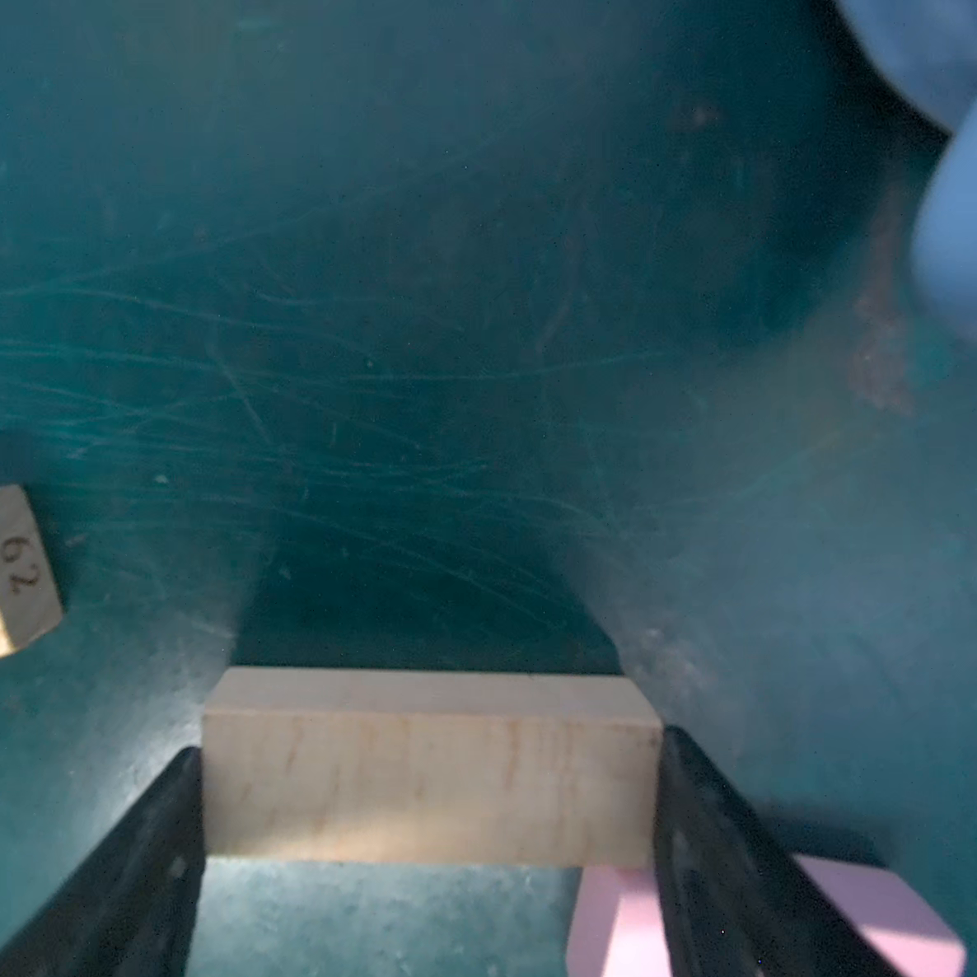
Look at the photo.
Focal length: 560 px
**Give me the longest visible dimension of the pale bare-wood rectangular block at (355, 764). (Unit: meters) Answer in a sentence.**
The span of the pale bare-wood rectangular block at (355, 764) along its longest direction is 0.071m.

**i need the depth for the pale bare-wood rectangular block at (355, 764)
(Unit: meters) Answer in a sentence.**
From the viewpoint of this photo, the pale bare-wood rectangular block at (355, 764) is 0.086m away.

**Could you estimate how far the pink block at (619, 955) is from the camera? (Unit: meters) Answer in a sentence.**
The pink block at (619, 955) has a depth from the camera of 0.094m.

